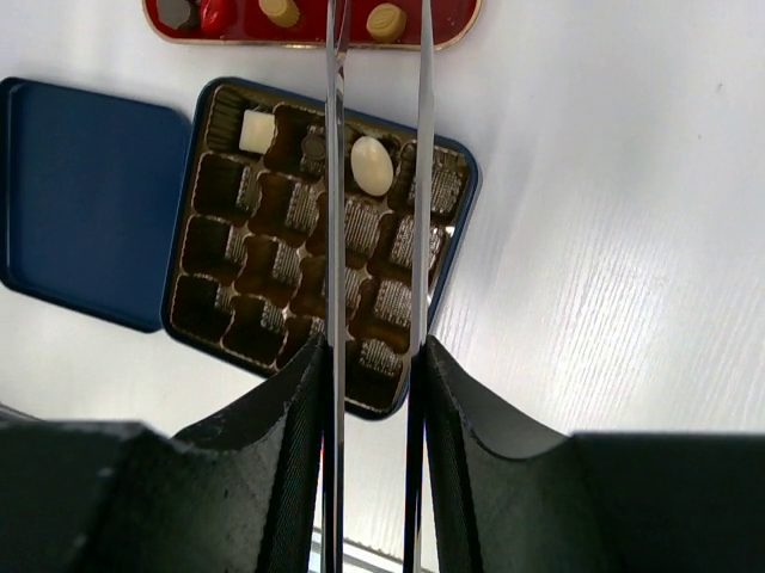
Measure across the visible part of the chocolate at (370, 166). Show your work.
True size ≈ 2.7 cm
Endpoints: (352, 171), (391, 161)
Size in the image = √((391 - 352)² + (171 - 161)²) = 40 px
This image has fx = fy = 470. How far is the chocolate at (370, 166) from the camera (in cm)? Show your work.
Distance = focal length × true size / size in the image = 470 × 2.7 / 40 = 31.7 cm
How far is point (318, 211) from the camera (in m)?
0.304
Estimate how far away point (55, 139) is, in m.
0.393
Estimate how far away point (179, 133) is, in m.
0.362
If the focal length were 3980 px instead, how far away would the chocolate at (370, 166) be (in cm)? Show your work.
Distance = focal length × true size / size in the image = 3980 × 2.7 / 40 = 268.6 cm
